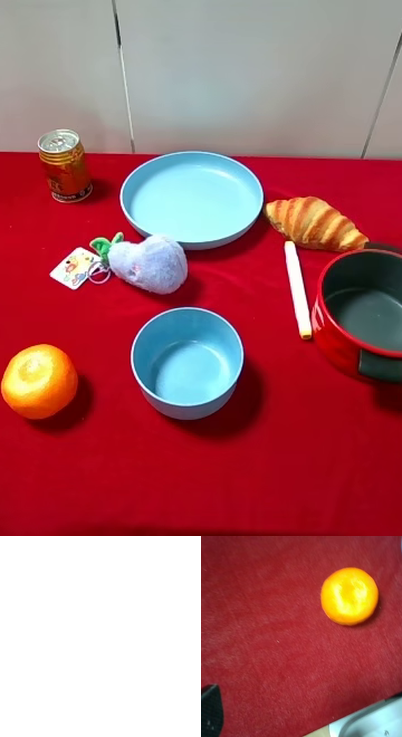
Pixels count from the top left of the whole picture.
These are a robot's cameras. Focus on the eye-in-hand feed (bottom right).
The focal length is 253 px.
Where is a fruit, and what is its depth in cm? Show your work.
Pixel: (349, 596)
Endpoints: (324, 611), (374, 581)
Apparent size = sqrt((374 - 324)**2 + (611 - 581)**2) = 58 px
Physical size ~ 7.2 cm
Depth = focal length * physical size / apparent size = 253 * 7.2 / 58 = 31.4 cm
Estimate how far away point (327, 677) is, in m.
0.35
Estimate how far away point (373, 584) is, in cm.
31.2
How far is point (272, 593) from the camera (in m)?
0.35
